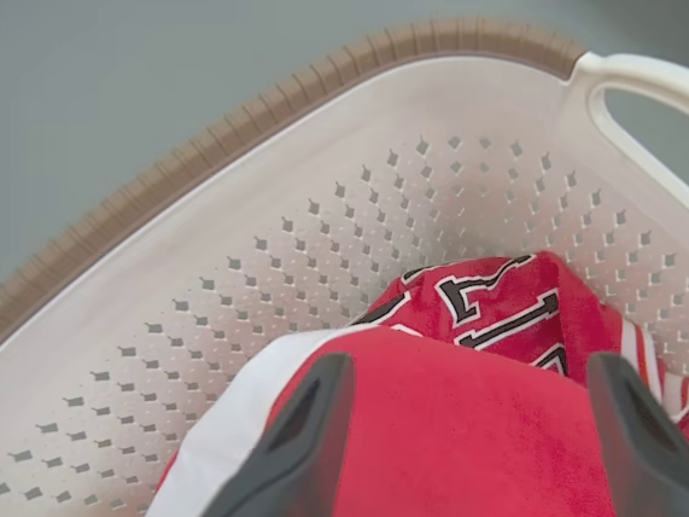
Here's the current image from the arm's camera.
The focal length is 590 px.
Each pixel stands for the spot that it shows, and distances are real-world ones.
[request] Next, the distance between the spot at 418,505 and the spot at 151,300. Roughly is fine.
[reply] 12 centimetres
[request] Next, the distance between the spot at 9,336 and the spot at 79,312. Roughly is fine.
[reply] 2 centimetres
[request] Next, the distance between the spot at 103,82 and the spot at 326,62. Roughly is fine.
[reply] 29 centimetres
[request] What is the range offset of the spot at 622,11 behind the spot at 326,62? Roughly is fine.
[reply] 19 centimetres
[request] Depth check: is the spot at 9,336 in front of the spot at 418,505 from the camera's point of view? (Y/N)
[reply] N
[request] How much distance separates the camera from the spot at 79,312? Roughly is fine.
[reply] 21 centimetres
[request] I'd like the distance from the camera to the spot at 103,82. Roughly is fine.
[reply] 45 centimetres
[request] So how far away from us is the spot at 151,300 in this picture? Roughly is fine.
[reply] 23 centimetres
